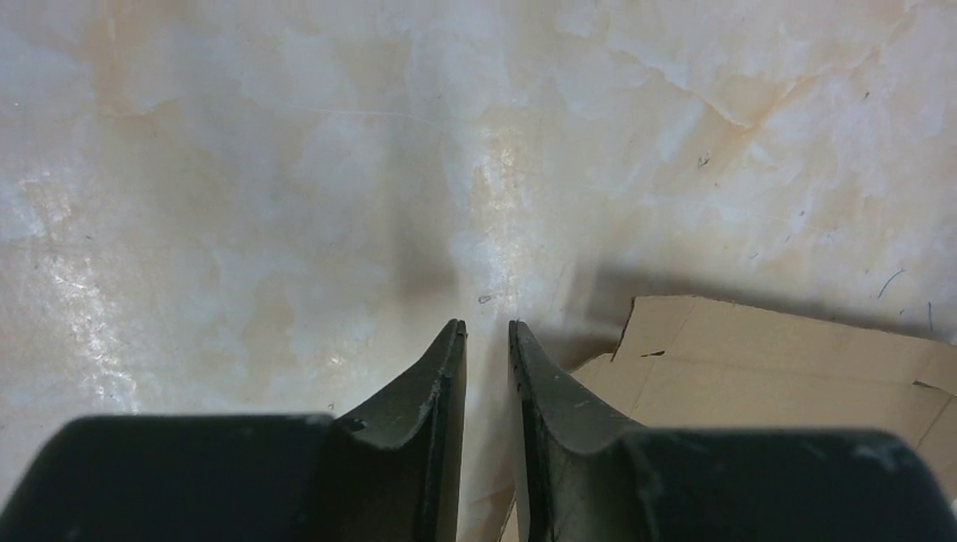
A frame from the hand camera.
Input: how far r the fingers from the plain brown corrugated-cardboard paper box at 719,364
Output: Around 0.135 m.
